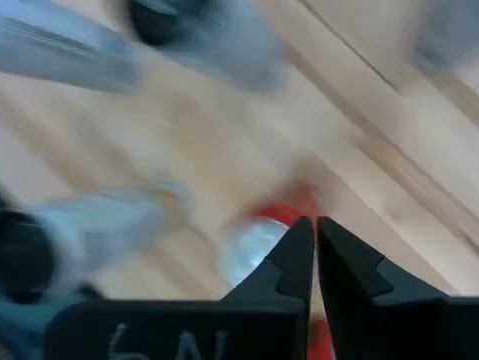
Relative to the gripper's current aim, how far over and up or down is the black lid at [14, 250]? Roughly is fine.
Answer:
left: 0.17 m and down: 0.05 m
